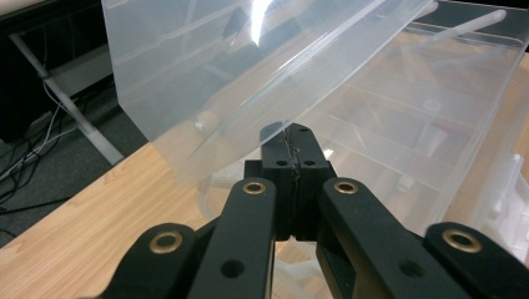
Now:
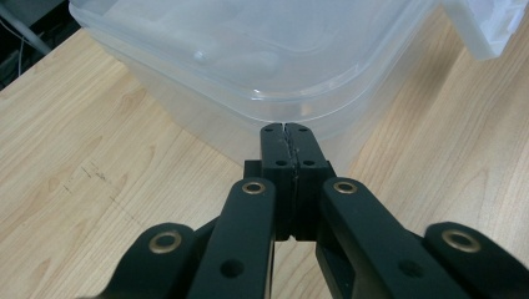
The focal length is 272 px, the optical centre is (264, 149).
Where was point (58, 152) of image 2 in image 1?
hidden
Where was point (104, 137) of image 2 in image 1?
hidden
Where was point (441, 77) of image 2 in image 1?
hidden
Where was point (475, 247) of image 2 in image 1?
on the gripper
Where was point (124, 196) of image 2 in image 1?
out of view
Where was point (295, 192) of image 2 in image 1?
on the gripper
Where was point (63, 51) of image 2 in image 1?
[130, 164]
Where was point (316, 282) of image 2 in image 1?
out of view
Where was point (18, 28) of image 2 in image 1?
[61, 97]
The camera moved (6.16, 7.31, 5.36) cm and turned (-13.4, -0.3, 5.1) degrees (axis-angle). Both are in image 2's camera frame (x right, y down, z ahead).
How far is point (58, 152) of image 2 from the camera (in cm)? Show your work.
In image 1: hidden, so can't triangulate
Depth by eye ≈ 26.1 cm
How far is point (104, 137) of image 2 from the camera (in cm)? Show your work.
In image 1: hidden, so can't triangulate
Depth by eye ≈ 25.9 cm
